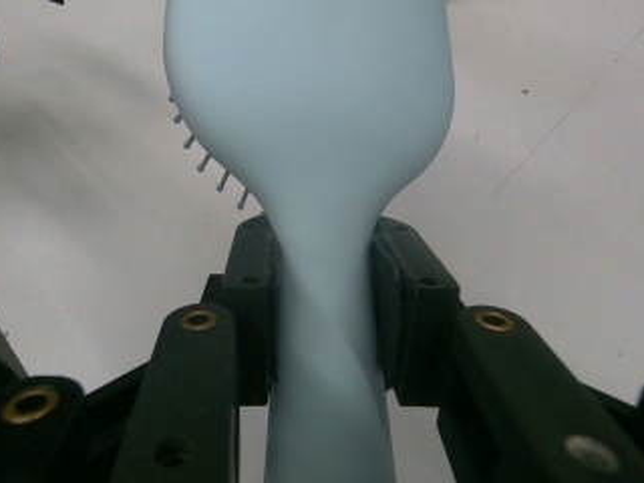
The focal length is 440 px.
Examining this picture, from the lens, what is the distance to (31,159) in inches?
10.24

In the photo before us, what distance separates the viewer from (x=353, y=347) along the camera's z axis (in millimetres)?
79

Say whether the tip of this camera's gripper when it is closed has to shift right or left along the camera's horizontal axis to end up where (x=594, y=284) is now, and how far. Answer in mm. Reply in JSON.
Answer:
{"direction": "right", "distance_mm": 114}

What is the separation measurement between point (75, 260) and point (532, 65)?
28.6 centimetres

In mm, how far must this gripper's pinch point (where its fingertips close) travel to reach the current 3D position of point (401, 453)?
88

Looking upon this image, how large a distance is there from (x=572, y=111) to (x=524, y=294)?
0.403ft

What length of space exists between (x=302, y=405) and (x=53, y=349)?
0.536 feet

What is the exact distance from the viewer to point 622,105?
0.250 meters

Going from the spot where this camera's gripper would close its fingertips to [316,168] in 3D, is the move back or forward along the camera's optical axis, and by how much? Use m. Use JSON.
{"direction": "back", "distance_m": 0.031}

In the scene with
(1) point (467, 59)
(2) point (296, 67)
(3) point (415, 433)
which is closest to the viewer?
(2) point (296, 67)

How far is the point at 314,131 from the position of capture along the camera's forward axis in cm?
8.0

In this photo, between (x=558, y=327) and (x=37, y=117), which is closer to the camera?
(x=558, y=327)

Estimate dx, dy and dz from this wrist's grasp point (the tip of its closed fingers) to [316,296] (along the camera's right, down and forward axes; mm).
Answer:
(-1, 3, -34)

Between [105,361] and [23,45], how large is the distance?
12.07 inches

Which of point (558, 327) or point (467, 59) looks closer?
point (558, 327)

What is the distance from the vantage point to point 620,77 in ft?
0.862

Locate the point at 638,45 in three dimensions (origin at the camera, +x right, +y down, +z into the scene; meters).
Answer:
(0.190, -0.118, 0.278)

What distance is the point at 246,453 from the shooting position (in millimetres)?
167

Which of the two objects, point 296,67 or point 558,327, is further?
point 558,327

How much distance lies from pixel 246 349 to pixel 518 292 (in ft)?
0.505

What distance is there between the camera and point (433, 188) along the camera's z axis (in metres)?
0.226

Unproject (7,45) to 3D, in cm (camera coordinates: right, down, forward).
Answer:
(-26.3, -16.4, 34.3)

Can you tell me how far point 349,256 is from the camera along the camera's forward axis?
82mm

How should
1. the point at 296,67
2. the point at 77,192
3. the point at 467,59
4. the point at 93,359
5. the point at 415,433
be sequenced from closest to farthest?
1. the point at 296,67
2. the point at 415,433
3. the point at 93,359
4. the point at 77,192
5. the point at 467,59

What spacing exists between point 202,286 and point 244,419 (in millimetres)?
63

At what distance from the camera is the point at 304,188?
8.2 centimetres

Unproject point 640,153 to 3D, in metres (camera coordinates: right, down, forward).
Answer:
(0.158, -0.044, 0.229)
